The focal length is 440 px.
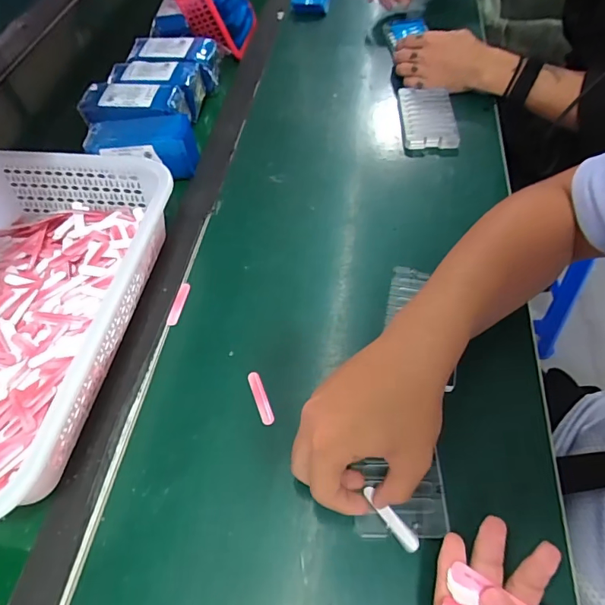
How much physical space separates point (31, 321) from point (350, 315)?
1.004 ft

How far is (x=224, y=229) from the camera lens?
0.516 m

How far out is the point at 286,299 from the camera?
1.502ft

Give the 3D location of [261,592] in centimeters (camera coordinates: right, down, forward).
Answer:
(-2.9, 20.3, 31.1)

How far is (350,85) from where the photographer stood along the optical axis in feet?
2.249

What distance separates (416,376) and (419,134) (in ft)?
1.356

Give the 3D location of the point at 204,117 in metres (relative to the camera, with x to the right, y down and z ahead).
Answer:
(-0.153, -0.287, 0.688)

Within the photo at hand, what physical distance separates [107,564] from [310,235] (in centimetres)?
35.6

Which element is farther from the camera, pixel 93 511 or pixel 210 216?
pixel 210 216

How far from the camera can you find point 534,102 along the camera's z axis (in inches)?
23.64

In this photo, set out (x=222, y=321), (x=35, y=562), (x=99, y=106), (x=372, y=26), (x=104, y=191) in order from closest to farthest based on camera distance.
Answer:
(x=35, y=562) → (x=222, y=321) → (x=104, y=191) → (x=99, y=106) → (x=372, y=26)

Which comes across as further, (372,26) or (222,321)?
(372,26)

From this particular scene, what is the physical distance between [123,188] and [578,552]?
1.801 feet

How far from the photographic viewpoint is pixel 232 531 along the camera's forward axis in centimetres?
33.2

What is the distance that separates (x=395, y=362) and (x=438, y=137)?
0.405 metres

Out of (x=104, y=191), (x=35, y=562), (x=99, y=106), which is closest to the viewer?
(x=35, y=562)

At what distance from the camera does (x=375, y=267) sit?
47.2cm

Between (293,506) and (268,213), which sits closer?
(293,506)

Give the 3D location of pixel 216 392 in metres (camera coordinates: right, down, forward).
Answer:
(-0.077, 0.081, 0.400)

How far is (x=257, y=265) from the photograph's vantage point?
485 mm

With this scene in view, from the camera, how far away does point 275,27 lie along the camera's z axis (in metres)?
0.807

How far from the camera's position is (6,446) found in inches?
14.42

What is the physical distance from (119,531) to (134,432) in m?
0.077
